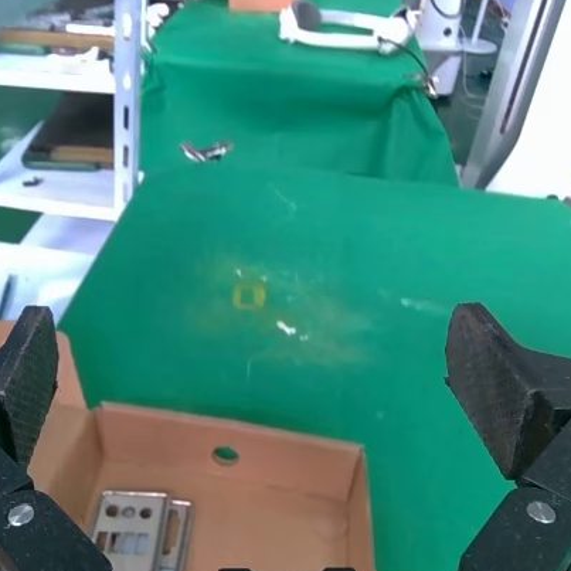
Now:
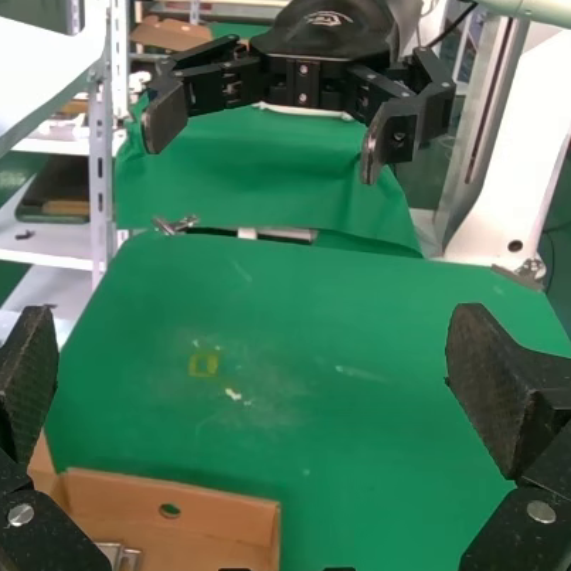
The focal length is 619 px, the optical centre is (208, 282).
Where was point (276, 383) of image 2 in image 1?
[335, 317]
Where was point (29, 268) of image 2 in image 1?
[39, 216]
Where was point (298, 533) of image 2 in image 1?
[377, 484]
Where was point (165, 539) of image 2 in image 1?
[219, 489]
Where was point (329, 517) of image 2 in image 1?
[412, 467]
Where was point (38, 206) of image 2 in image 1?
[46, 152]
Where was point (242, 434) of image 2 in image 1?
[301, 371]
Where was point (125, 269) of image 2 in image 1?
[153, 196]
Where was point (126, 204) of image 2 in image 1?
[143, 144]
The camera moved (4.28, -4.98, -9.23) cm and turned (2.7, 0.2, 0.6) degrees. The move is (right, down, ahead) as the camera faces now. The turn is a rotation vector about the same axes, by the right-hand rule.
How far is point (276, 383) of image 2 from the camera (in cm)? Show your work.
In image 1: (335, 317)
Lens distortion: small
Without the rotation = (335, 317) rotated by (-2.7, -0.2, -0.6) degrees = (334, 345)
Parallax in x = 334 - 276 = 58 px
Pixels from centre = 334 - 208 = 126 px
Depth = (focal length · move right - pixels from centre · move ahead) / parallax = (619 · 4.28 - 126 · (-9.23)) / 58 = (2649.32 - (-1162.98)) / 58 = 3812.3 / 58 = 65.7 cm
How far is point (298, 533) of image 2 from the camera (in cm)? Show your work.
In image 1: (377, 484)
Lens distortion: small
Without the rotation = (377, 484) rotated by (-2.7, -0.2, -0.6) degrees = (380, 515)
Parallax in x = 380 - 298 = 82 px
Pixels from centre = 380 - 208 = 172 px
Depth = (focal length · move right - pixels from centre · move ahead) / parallax = (619 · 4.28 - 172 · (-9.23)) / 82 = (2649.32 - (-1587.56)) / 82 = 4236.88 / 82 = 51.7 cm
